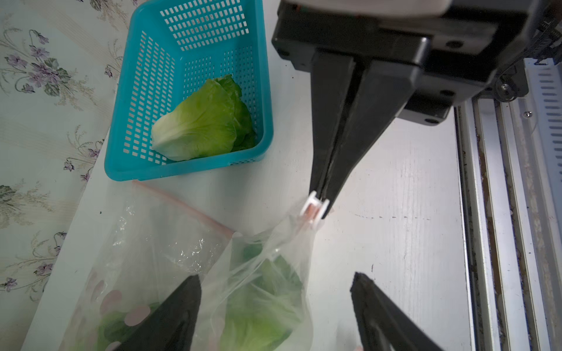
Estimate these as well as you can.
Query: What is the distance between the camera and the spot at pixel x=218, y=30?
Result: Depth: 0.436 m.
Query: In three-dimensional space, how far apart are the spot at pixel x=462, y=309 and the spot at pixel x=178, y=262?
Result: ~0.423 m
Query: please estimate depth for the spot at pixel x=496, y=146
Result: Its depth is about 0.302 m.
Query: Figure out whether the spot at pixel x=79, y=280 or the spot at pixel x=462, y=309 is nearer the camera.
Result: It's the spot at pixel x=462, y=309.
Query: What is the depth value of the spot at pixel x=178, y=262?
Result: Around 0.341 m.
Query: camera distance: the spot at pixel x=447, y=107 less than the spot at pixel x=445, y=215?
Result: Yes
Query: Quick check: how far is the spot at pixel x=218, y=30 from the spot at pixel x=445, y=215?
Result: Close to 0.537 m.
Query: Estimate how far the spot at pixel x=447, y=107 lies from the spot at pixel x=496, y=146 in the physical scene.
Result: That's roughly 0.305 m.
